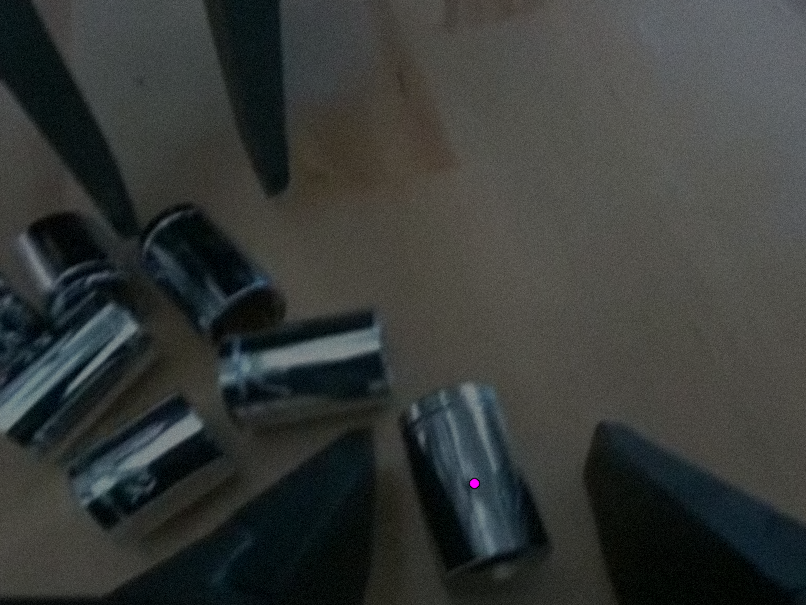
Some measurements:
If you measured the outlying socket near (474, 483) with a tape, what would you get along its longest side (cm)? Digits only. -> 2.9
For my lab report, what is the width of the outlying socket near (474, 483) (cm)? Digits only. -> 1.5
